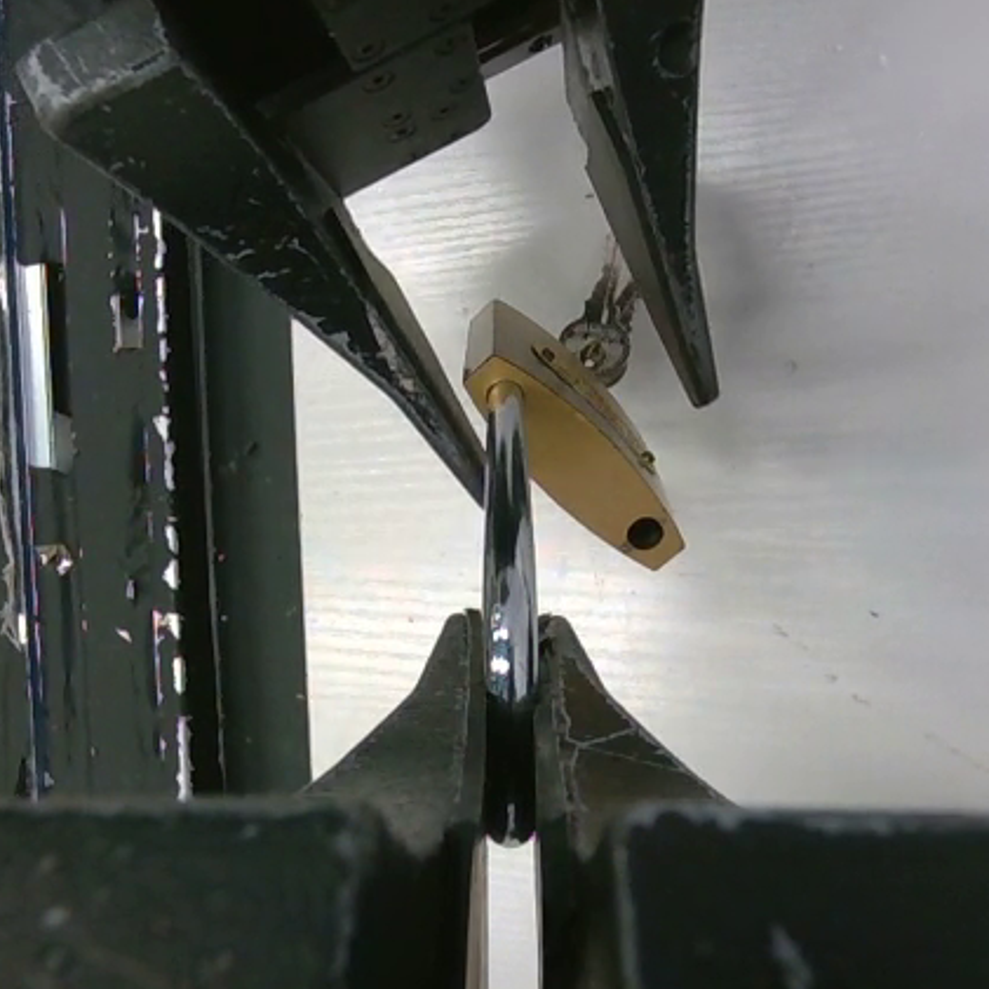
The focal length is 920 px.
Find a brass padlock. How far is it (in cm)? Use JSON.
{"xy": [588, 454], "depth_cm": 17.9}
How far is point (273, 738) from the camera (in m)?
0.32
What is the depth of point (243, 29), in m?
0.13
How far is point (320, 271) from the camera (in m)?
0.16
